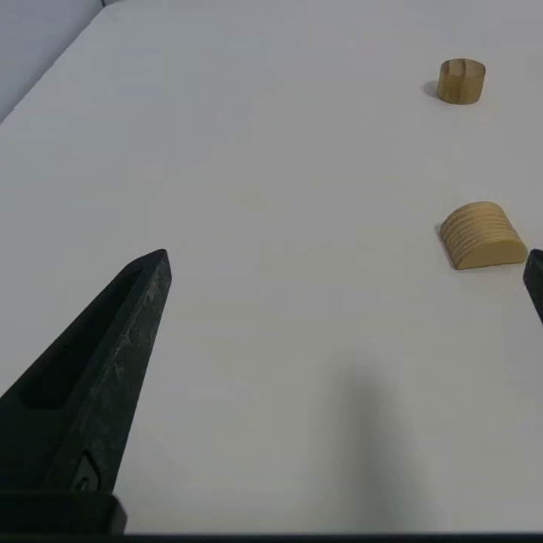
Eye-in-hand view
Suppose a person claims the ridged wedge-shaped wooden block near (480, 238) is farther from the lens than the small tan wooden cylinder near (463, 72). Is that person right or wrong?
wrong
If a robot cleared objects in order of distance from the camera, farthest first, would the ridged wedge-shaped wooden block near (480, 238) be cleared before the small tan wooden cylinder near (463, 72)?
no
